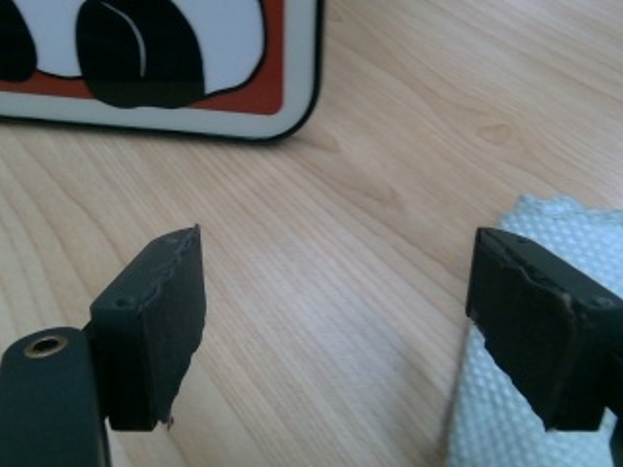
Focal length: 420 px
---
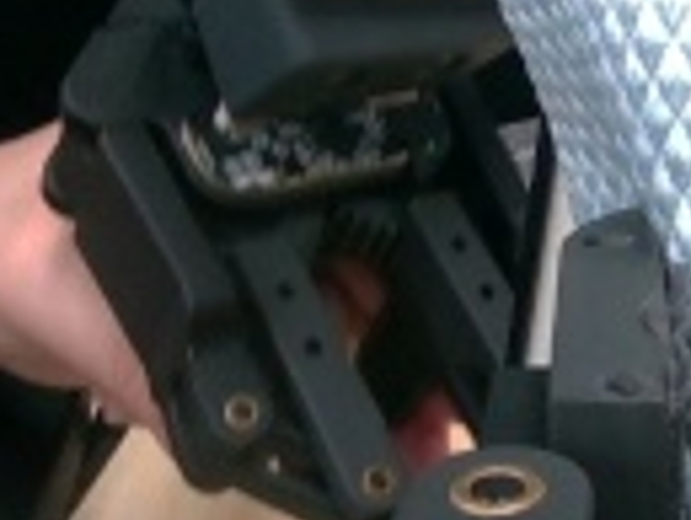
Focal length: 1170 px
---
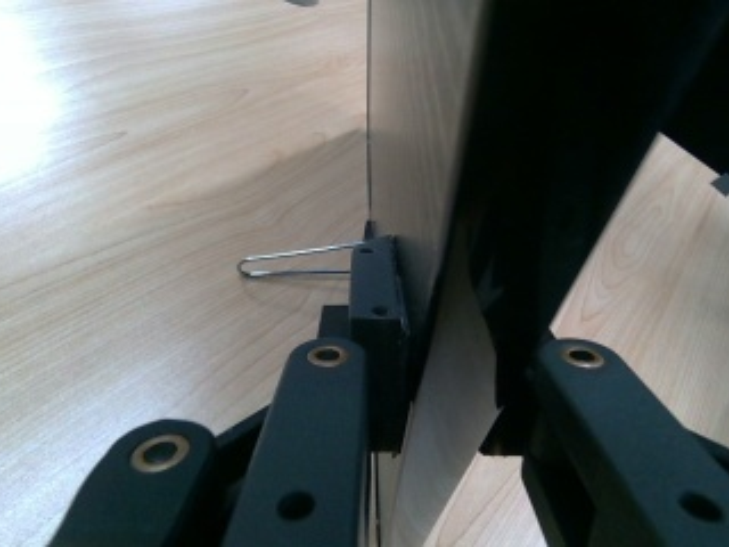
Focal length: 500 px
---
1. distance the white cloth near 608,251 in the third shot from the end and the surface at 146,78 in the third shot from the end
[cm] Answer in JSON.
{"result_cm": 17.1}
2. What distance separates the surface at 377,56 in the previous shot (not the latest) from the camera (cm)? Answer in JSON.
{"result_cm": 18.0}
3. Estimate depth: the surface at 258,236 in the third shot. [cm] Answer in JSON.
{"result_cm": 28.7}
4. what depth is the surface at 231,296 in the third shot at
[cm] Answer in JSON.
{"result_cm": 25.8}
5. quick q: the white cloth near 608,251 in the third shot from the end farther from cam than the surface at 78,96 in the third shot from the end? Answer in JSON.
{"result": false}
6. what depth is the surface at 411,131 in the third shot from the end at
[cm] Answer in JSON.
{"result_cm": 18.4}
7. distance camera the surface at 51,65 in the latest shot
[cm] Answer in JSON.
{"result_cm": 31.5}
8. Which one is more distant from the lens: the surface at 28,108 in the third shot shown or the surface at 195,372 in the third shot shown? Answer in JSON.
{"result": "surface at 28,108 in the third shot shown"}
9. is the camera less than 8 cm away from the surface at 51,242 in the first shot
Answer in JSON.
{"result": false}
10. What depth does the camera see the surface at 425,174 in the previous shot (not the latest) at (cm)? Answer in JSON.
{"result_cm": 20.9}
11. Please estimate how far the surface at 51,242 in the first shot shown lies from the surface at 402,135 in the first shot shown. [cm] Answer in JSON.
{"result_cm": 14.8}
